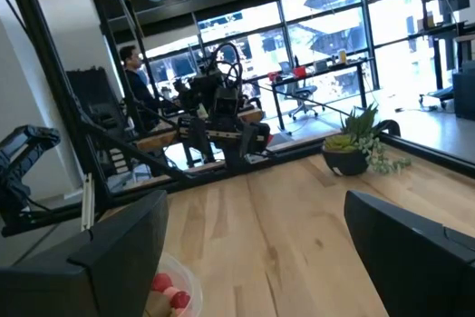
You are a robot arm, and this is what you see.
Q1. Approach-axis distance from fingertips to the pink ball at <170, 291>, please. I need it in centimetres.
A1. 16.7 centimetres

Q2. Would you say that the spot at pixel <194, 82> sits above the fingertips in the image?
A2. yes

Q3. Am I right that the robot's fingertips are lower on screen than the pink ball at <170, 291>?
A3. no

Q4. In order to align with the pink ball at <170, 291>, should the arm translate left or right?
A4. left

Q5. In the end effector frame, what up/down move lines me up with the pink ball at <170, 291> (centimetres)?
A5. 21.3 centimetres down

